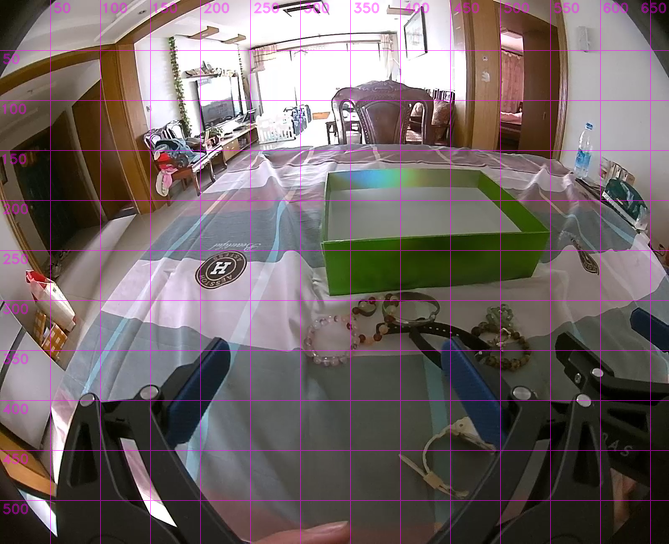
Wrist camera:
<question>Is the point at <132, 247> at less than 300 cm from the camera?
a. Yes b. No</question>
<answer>a</answer>
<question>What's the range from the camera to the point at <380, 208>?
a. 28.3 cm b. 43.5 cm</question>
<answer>b</answer>
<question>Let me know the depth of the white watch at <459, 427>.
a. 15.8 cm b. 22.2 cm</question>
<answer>a</answer>
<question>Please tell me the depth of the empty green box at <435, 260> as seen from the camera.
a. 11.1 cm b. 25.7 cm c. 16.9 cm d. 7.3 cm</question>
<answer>b</answer>
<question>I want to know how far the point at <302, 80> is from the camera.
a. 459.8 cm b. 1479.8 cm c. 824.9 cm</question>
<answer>a</answer>
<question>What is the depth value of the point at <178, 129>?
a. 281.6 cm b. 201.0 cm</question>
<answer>a</answer>
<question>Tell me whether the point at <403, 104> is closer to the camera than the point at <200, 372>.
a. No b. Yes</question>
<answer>a</answer>
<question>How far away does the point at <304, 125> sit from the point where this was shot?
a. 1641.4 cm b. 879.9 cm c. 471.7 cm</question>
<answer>c</answer>
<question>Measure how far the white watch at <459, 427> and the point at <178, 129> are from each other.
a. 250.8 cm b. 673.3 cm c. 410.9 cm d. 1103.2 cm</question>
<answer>c</answer>
